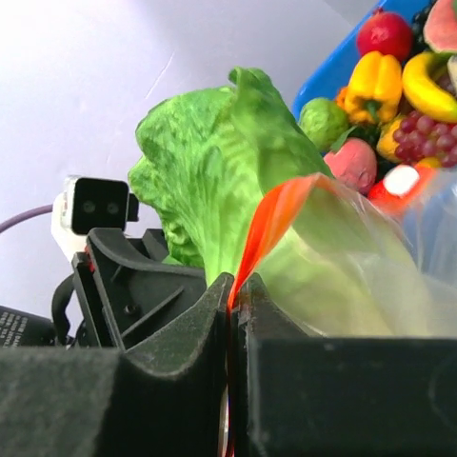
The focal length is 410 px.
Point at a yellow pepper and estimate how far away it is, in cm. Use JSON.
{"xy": [376, 80], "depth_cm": 52.0}
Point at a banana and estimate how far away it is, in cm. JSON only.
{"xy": [429, 99], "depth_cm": 48.3}
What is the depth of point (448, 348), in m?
0.03
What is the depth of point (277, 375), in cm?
3.3
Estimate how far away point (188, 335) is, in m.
0.09
